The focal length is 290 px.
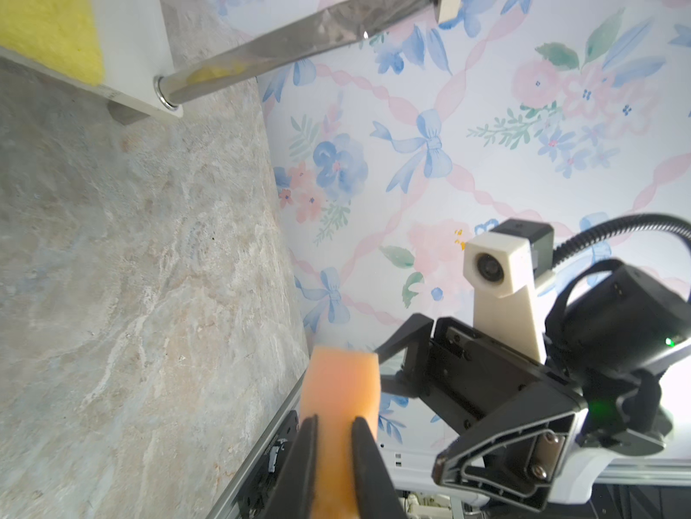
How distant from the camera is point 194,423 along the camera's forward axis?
0.344 meters

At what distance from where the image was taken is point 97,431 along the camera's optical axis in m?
0.241

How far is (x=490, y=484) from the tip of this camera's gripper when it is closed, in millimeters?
124

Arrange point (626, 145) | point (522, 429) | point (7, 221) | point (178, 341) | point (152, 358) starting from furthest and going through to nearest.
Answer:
point (626, 145)
point (178, 341)
point (152, 358)
point (7, 221)
point (522, 429)

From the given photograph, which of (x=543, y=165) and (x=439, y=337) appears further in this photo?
(x=543, y=165)

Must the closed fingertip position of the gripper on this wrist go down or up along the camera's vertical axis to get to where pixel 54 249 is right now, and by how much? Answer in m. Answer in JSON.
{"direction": "up", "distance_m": 0.061}

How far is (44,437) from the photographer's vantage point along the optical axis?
0.677 feet

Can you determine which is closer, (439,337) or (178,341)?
(439,337)

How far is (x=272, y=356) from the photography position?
0.546 metres

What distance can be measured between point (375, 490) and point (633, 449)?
30.3cm

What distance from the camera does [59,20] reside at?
19.0cm

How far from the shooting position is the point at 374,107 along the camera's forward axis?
69.9cm

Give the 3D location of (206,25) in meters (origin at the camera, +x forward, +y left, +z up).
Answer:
(0.503, 0.243, 0.378)

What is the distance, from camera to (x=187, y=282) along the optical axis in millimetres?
369

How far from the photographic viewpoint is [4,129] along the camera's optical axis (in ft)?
0.703

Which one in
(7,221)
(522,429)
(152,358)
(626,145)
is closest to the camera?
(522,429)

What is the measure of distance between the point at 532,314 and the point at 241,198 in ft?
1.574

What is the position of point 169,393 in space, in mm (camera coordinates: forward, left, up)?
(317, 199, -142)

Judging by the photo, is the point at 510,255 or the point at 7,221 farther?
the point at 7,221

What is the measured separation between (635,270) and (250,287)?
0.479m

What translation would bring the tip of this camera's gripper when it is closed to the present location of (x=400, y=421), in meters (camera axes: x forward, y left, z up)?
(0.678, -0.149, -0.351)

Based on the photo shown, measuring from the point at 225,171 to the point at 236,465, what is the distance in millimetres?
428

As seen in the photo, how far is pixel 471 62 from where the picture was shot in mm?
645

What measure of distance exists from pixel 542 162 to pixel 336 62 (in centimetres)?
50.8

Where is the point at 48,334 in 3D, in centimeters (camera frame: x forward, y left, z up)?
(21.9, 23.6, -5.6)

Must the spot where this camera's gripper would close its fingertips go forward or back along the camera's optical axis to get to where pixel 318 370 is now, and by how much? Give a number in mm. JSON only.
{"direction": "forward", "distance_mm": 24}

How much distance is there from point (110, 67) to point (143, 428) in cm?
31.2
